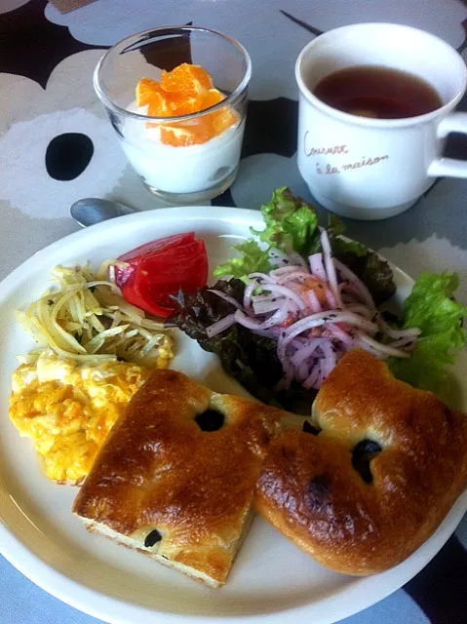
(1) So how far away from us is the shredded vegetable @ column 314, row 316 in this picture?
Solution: I'd say 47 centimetres.
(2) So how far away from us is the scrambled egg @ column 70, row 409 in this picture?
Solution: I'd say 47 centimetres.
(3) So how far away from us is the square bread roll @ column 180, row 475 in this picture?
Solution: I'd say 42 centimetres.
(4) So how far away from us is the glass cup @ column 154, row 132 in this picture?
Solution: I'd say 52 centimetres.
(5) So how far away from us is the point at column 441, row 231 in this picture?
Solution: I'd say 54 centimetres.
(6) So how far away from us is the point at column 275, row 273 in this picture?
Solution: I'd say 49 centimetres.
